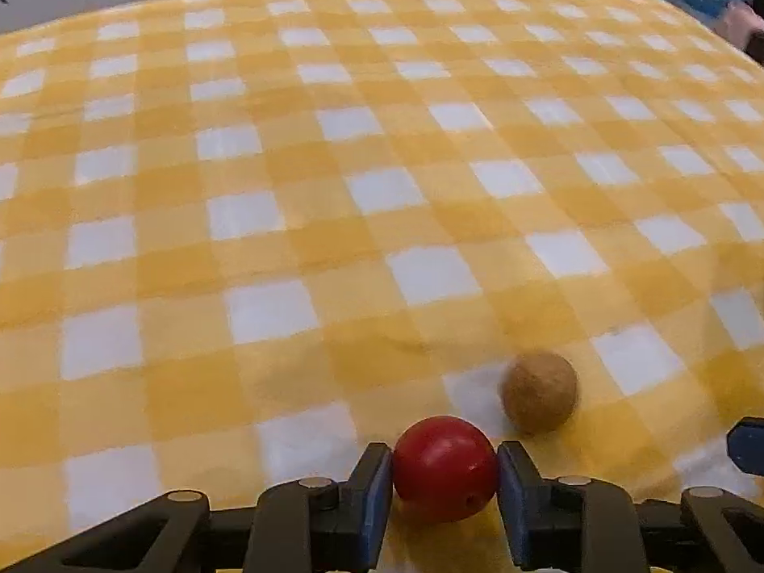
Input: the small brown kiwi, width
[meters]
Output: roughly 0.026 m
Input: From where this photo was taken, how far away is the small brown kiwi? [meters]
Output: roughly 0.190 m
Input: How far away does the yellow checked cloth sit from the point where this was shot? [meters]
Output: roughly 0.217 m
